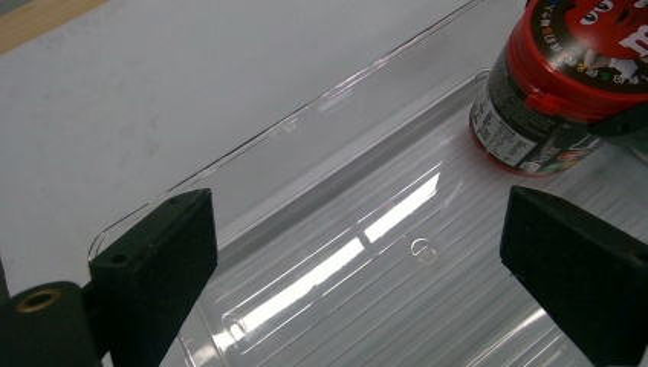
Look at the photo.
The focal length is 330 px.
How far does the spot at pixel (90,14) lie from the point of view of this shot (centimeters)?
It's 31 centimeters away.
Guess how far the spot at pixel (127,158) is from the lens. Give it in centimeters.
The depth is 24 centimeters.
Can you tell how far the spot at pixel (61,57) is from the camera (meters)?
The camera is 0.29 meters from the spot at pixel (61,57).
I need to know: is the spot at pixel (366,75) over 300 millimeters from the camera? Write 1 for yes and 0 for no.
0
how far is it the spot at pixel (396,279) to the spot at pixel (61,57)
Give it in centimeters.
They're about 34 centimeters apart.
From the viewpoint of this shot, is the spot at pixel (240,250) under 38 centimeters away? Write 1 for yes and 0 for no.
1
